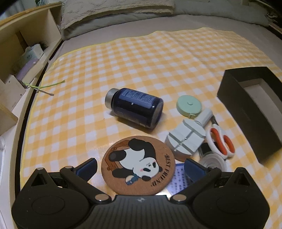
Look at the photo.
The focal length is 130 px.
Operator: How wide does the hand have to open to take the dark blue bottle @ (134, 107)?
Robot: Approx. 0.049 meters
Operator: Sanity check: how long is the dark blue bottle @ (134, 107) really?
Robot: Approx. 0.100 meters
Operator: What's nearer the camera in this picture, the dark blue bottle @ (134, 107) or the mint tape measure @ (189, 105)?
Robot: The dark blue bottle
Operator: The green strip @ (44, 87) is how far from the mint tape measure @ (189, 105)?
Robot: Approx. 0.418 meters
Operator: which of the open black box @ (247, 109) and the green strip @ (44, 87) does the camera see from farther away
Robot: The green strip
